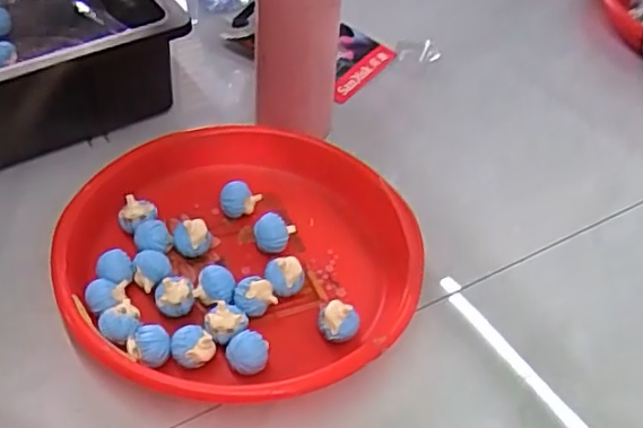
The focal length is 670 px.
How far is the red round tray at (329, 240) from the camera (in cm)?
49.4
